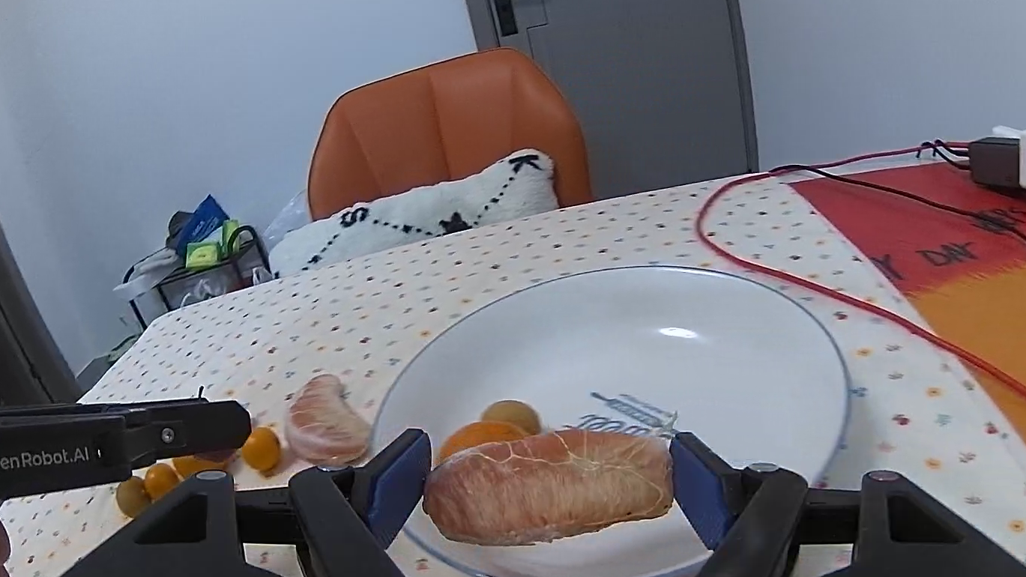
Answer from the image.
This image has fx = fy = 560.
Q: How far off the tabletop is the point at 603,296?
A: 3.0cm
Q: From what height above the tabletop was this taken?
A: 18.1cm
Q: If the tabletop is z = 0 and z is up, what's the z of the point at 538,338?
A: 1.9cm
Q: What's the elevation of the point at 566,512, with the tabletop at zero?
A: 8.2cm
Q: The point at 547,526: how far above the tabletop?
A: 8.0cm
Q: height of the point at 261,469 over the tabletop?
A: 0.0cm
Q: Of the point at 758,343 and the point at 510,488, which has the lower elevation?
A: The point at 758,343
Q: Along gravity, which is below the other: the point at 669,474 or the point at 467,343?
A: The point at 467,343
